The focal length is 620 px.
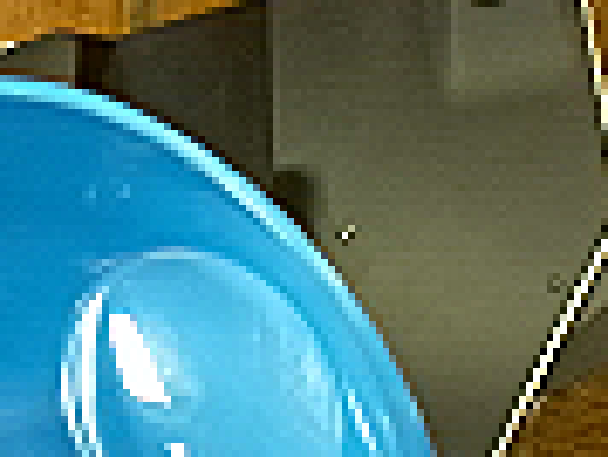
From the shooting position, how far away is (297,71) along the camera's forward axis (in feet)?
1.55

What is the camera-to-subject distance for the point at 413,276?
0.40 metres

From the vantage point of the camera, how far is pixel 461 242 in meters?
0.40

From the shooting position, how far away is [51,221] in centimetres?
17.3

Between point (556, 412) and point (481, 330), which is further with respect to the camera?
point (556, 412)

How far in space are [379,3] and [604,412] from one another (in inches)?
19.86

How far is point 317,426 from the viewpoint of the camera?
163mm

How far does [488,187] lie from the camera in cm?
40.1

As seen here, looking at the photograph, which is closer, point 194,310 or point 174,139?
point 174,139

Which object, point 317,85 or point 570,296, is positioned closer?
point 570,296

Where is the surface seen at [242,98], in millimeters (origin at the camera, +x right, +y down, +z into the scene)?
(-51, -108, 523)

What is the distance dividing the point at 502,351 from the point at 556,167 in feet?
0.40

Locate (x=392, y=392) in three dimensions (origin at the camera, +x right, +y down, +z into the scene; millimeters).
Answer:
(16, 30, 111)

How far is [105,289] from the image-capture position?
18.9 centimetres

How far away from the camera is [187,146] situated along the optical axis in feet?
0.40

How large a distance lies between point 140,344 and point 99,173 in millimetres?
57

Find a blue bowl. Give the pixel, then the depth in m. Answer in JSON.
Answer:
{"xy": [78, 351], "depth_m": 0.194}

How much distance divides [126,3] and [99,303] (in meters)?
0.77
